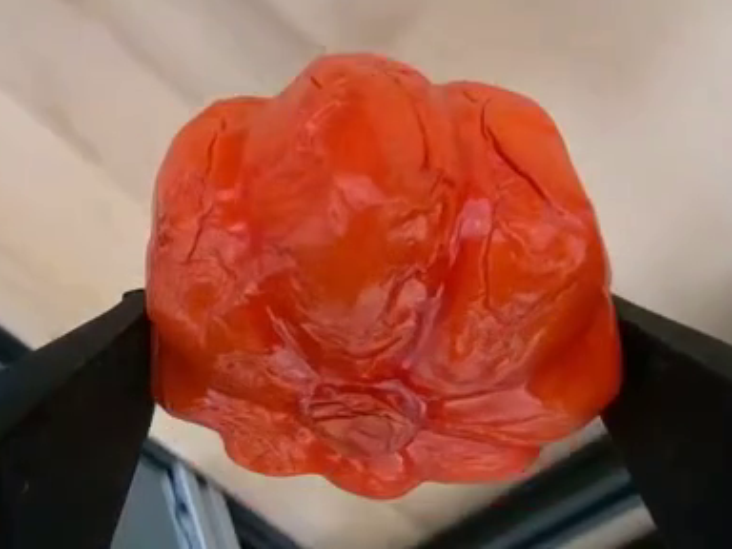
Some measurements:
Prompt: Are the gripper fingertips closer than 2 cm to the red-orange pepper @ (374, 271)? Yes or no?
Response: no

